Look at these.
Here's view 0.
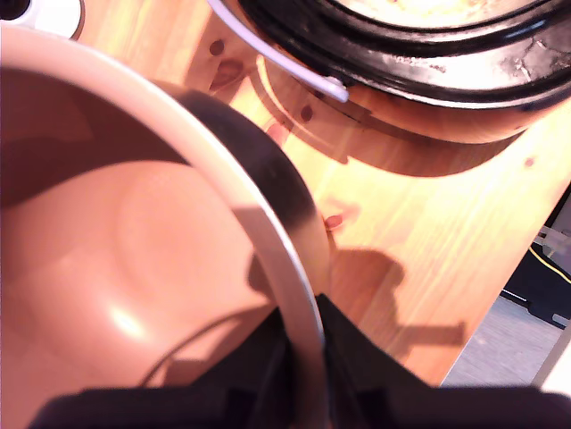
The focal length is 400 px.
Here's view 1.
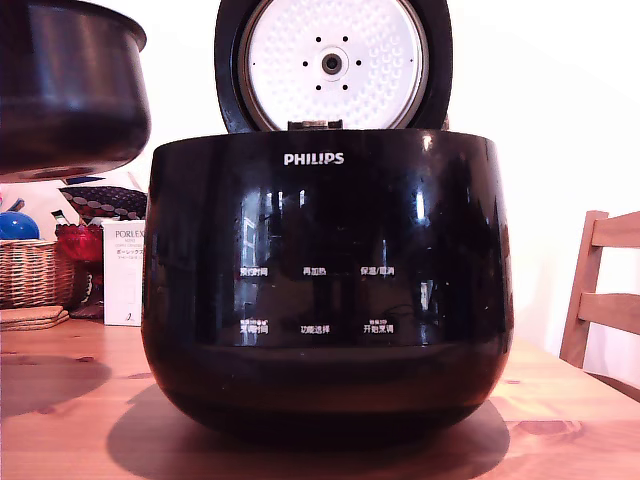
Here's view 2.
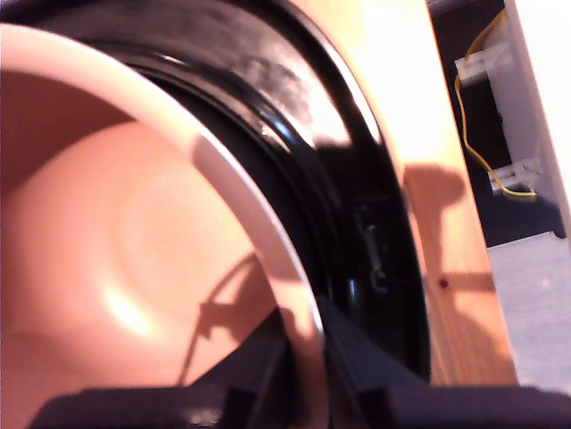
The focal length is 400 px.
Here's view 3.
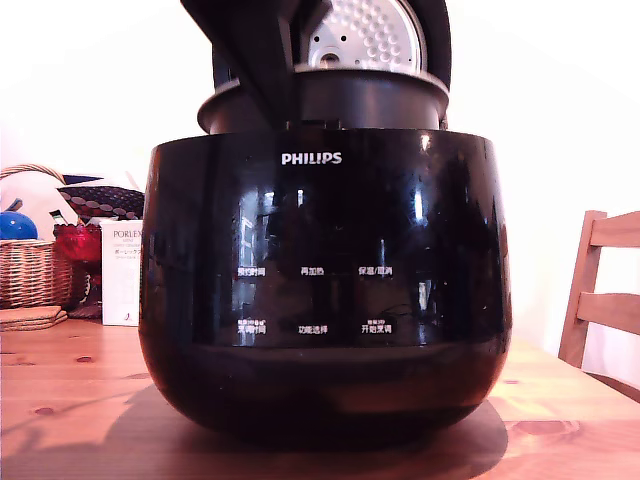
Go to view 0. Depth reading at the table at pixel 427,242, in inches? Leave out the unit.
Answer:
11.4
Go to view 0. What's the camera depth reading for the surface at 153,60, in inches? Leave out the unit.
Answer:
12.9
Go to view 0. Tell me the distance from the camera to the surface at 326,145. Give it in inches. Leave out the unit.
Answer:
11.9
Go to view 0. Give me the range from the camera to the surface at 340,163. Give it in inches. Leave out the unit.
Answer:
11.8
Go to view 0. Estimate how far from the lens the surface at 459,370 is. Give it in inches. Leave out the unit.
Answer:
34.1
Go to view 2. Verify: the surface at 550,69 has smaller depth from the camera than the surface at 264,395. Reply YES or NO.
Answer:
NO
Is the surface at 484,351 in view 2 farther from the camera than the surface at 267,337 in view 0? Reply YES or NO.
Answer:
YES
